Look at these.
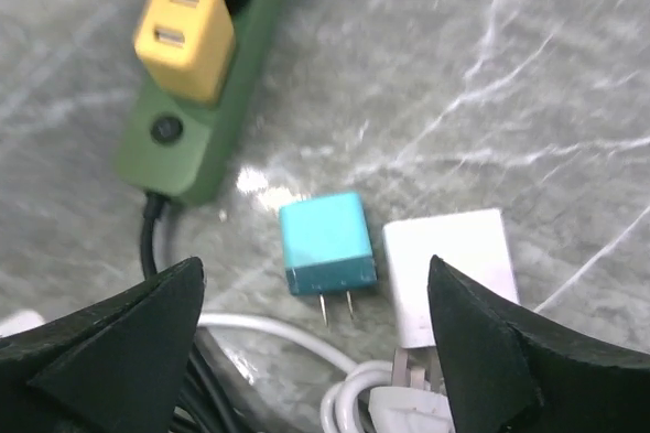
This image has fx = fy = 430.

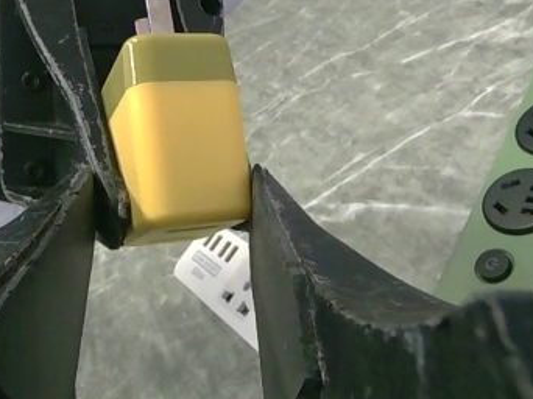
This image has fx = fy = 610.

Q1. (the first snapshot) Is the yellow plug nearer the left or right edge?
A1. left

